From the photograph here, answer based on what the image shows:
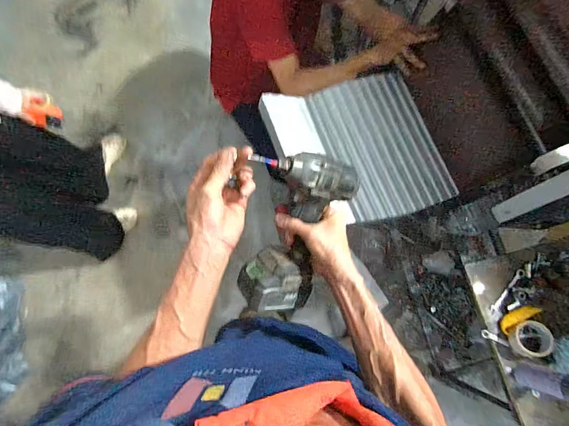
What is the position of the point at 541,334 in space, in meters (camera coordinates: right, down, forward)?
(0.678, 0.322, 0.842)

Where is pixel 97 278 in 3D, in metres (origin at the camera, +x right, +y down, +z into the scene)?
(-0.895, 0.315, 1.600)

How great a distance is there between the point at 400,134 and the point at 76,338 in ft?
5.49

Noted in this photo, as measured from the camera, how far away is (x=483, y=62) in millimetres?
740

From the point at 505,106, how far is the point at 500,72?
0.07m

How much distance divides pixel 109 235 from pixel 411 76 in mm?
1447

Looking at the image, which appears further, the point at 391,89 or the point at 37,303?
the point at 37,303

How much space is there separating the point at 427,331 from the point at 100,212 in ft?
5.06

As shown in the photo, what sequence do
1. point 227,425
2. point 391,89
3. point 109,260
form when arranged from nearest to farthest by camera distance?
point 227,425 < point 391,89 < point 109,260

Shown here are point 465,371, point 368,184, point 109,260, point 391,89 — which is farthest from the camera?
point 109,260

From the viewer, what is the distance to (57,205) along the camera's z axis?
1.38 meters

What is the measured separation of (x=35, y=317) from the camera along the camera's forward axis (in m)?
1.53

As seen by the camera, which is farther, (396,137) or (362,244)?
(362,244)

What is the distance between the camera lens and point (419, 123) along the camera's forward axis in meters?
0.89

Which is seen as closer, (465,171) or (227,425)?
(227,425)

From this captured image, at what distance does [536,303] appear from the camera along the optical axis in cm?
88.0

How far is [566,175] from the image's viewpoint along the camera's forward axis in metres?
0.50

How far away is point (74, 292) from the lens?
1571mm

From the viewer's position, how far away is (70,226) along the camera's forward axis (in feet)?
4.89

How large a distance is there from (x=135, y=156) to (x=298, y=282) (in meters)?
1.46

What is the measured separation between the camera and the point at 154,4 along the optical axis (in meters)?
1.87

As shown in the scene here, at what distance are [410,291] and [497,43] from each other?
3.316ft

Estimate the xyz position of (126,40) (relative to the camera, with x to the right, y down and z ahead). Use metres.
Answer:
(-0.871, -0.947, 1.893)
